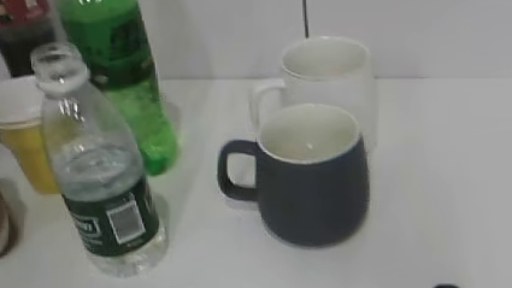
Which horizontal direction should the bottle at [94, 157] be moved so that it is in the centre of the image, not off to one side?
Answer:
Right
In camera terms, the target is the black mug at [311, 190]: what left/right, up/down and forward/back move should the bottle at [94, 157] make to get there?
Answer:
Right: 137 millimetres, down: 20 millimetres and forward: 35 millimetres
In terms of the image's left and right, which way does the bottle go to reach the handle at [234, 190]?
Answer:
Right
